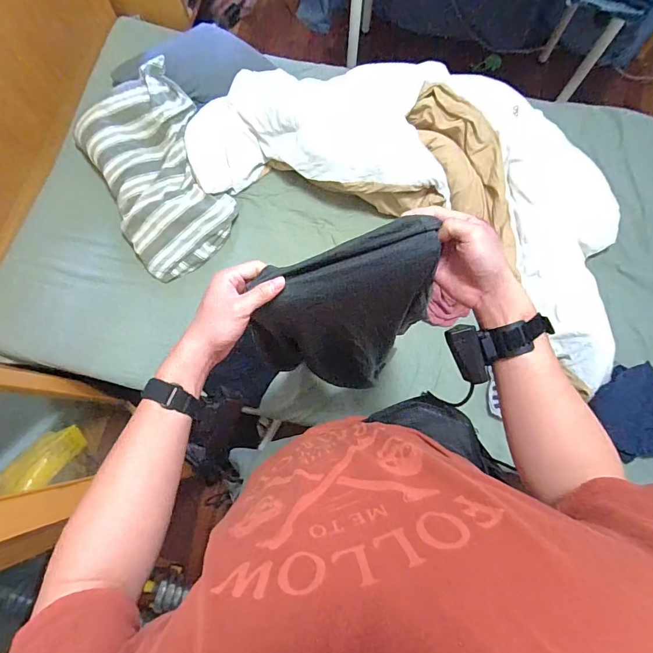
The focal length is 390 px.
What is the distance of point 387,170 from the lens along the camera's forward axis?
113.7cm

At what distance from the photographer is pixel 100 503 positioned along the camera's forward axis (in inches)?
14.65

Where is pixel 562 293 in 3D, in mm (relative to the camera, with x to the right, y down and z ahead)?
(655, -93, 1090)

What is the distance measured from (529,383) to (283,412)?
0.80 meters

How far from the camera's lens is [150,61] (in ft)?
4.19

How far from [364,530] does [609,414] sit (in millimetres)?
1123

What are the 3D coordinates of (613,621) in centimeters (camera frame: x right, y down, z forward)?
(14.0, 14.4, 19.2)

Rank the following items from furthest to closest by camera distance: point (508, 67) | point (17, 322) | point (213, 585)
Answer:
point (508, 67)
point (17, 322)
point (213, 585)

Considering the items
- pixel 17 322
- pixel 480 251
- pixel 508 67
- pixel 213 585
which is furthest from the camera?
pixel 508 67

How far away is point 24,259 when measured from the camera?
47.29 inches

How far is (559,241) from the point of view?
1.18 meters

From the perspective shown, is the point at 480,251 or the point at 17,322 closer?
the point at 480,251

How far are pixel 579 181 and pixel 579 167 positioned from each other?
0.191ft

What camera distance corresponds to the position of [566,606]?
19.9 cm

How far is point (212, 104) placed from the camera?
4.030 feet

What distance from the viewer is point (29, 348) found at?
1.17 meters

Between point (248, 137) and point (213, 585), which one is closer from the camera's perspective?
point (213, 585)

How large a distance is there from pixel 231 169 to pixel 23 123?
65.4cm

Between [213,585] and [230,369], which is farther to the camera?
[230,369]

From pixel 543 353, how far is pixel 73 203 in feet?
4.53

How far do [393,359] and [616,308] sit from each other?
74.4 cm

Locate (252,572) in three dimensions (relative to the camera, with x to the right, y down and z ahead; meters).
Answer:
(-0.048, 0.159, 0.255)

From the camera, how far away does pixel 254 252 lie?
1261mm
